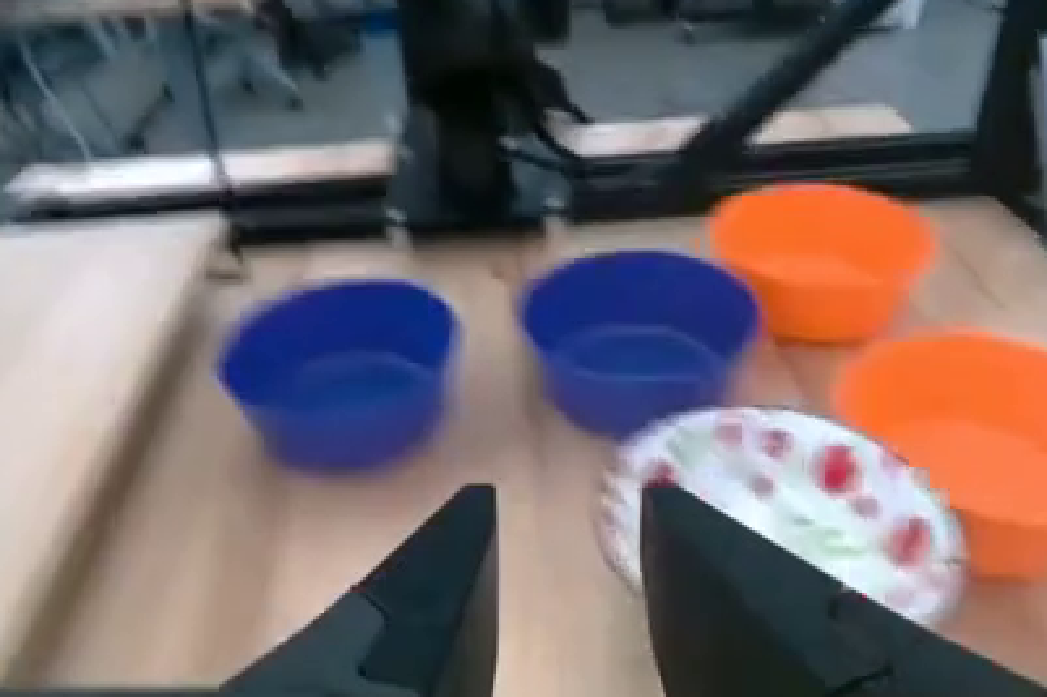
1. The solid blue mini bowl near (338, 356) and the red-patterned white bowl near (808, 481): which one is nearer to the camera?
the red-patterned white bowl
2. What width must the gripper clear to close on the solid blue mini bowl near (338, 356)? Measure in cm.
11.4 cm
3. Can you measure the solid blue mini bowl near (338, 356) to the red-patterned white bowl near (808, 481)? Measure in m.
0.257 m
